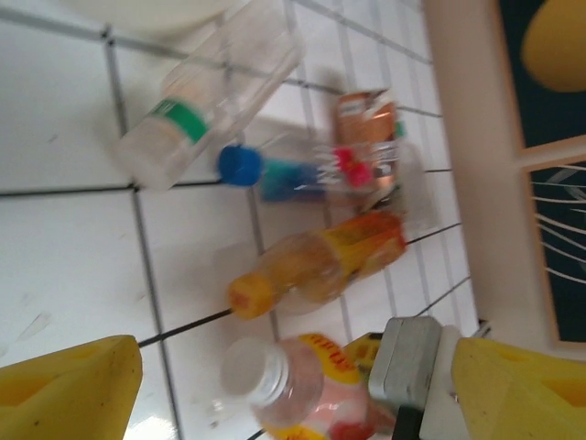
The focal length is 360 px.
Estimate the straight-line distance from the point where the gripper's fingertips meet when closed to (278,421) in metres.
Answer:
0.116

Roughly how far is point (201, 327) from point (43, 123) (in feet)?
0.534

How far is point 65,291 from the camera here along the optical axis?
0.202 m

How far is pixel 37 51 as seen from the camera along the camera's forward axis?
208 millimetres

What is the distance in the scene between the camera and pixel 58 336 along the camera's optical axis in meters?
0.197

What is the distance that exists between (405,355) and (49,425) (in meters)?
0.136

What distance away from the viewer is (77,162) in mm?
215

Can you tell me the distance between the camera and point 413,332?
0.165 meters

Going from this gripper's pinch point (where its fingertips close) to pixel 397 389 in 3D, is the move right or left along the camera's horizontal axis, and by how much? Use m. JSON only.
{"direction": "right", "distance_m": 0.043}

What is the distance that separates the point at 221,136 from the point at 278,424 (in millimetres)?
194

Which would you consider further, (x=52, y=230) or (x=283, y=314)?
(x=283, y=314)

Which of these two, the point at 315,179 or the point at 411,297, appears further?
the point at 411,297

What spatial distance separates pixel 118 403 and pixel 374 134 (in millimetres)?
346

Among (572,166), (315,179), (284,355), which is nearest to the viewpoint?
(284,355)

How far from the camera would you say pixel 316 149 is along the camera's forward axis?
29.4cm

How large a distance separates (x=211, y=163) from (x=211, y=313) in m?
0.114

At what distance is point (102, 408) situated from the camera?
0.077m

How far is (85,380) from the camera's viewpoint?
0.234 ft

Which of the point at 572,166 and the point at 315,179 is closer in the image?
the point at 315,179

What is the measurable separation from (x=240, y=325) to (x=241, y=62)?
225mm

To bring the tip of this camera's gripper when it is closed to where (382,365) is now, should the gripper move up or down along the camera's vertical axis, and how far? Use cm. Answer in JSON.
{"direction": "down", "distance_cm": 3.0}

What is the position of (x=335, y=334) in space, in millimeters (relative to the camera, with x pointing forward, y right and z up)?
(366, 45, -113)

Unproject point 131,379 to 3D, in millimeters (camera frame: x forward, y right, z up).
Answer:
(90, -40, -39)

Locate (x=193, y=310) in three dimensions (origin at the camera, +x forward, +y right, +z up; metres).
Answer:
(0.257, -0.069, -0.063)

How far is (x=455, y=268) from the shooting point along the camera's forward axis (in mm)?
625

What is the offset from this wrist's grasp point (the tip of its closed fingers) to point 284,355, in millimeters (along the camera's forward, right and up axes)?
(94, -5, -35)

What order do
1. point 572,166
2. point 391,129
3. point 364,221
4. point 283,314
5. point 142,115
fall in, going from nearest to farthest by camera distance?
point 142,115 < point 283,314 < point 364,221 < point 391,129 < point 572,166
